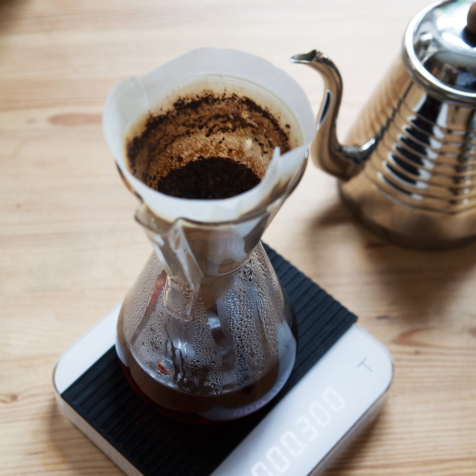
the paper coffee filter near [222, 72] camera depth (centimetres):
44.6
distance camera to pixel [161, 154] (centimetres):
46.3
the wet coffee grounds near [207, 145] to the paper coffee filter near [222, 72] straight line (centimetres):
4.9
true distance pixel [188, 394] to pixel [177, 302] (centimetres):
6.9
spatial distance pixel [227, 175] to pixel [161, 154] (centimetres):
3.9
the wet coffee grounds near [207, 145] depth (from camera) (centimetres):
47.9
